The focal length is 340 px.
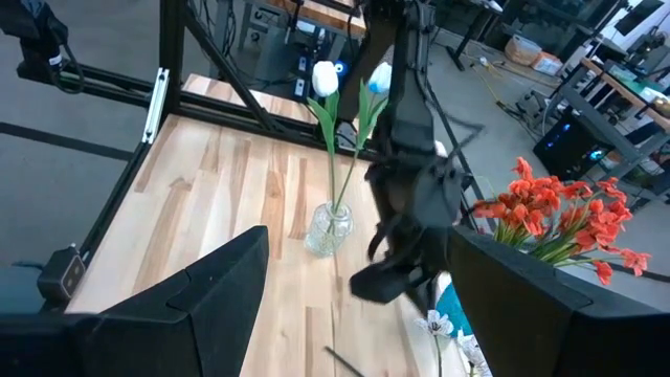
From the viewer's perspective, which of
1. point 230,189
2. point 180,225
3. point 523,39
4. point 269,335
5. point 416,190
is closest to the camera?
point 416,190

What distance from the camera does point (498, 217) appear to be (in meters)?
0.437

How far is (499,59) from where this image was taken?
197.80 inches

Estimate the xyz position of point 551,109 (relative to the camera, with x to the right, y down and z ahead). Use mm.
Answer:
(2388, -825, 3694)

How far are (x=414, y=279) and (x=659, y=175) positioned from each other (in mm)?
3723

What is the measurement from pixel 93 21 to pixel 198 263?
306.4 centimetres

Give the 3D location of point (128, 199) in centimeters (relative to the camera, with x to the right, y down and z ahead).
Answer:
(-34.3, 2.5, 56.6)

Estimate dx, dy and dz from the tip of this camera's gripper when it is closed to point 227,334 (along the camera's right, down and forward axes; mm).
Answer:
(-34, 14, -35)

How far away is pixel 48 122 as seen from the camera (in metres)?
1.677

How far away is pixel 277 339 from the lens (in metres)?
0.494

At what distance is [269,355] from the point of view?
47.6 cm

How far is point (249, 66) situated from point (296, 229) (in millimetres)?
1907

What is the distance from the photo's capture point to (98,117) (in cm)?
180.1

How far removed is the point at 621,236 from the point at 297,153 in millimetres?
3256

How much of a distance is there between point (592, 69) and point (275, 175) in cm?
384.8

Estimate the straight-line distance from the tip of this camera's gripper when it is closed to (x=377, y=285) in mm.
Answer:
299

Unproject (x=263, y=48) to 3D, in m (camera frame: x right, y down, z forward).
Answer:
(-0.510, -0.993, 2.478)

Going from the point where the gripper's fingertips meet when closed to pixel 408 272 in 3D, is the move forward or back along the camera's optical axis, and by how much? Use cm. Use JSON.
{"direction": "forward", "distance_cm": 29.8}

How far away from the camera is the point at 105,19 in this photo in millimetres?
2440

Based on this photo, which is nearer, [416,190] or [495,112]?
[416,190]

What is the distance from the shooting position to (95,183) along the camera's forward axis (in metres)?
1.529

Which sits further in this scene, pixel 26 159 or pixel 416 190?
pixel 26 159

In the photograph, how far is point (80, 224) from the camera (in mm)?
1376

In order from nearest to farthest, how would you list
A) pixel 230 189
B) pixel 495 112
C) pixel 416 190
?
1. pixel 416 190
2. pixel 230 189
3. pixel 495 112

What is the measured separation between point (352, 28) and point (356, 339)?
1495 millimetres

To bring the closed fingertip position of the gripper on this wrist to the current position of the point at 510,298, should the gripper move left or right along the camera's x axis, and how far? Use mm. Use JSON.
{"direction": "right", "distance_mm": 29}
